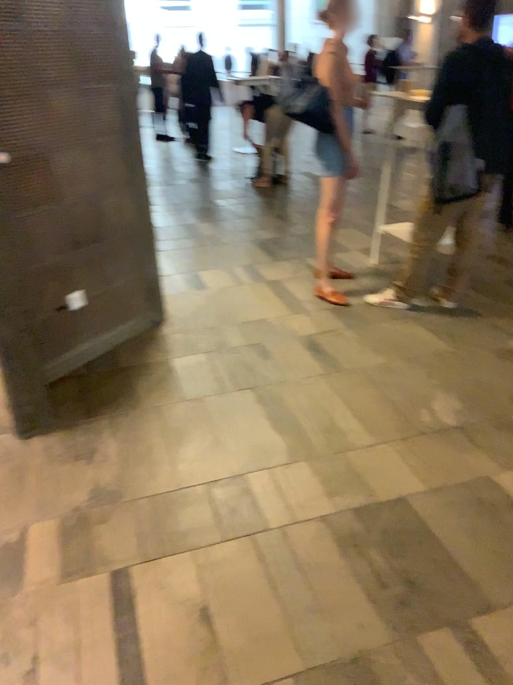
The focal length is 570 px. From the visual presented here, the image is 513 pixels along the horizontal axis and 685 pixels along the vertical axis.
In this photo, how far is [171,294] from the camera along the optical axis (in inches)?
156

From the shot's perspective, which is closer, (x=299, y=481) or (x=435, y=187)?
(x=299, y=481)

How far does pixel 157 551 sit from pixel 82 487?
18.5 inches

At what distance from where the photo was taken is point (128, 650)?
5.08ft

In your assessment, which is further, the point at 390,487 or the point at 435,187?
the point at 435,187

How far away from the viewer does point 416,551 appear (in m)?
1.82

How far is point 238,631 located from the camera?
62.4 inches

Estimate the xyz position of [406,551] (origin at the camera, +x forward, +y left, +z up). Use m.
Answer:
(1.83, -0.48, -0.69)

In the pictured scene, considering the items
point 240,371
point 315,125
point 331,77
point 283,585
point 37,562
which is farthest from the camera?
point 315,125

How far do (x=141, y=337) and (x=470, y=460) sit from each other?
1943 millimetres

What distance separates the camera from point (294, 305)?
12.1 ft

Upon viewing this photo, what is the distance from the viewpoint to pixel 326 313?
3.57m

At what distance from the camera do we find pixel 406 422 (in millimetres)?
2475

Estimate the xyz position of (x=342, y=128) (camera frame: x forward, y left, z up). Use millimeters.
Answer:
(3459, -526, 1253)

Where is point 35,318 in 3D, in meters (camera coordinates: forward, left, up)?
(2.48, 0.96, 0.07)

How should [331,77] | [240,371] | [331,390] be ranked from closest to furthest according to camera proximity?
[331,390]
[240,371]
[331,77]

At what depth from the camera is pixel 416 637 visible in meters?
1.55

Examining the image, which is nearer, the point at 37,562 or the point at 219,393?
the point at 37,562

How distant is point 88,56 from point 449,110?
1836mm

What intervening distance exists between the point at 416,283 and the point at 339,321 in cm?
54

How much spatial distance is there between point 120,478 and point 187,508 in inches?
12.8

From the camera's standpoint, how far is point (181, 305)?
3.77 m

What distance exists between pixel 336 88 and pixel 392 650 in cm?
294
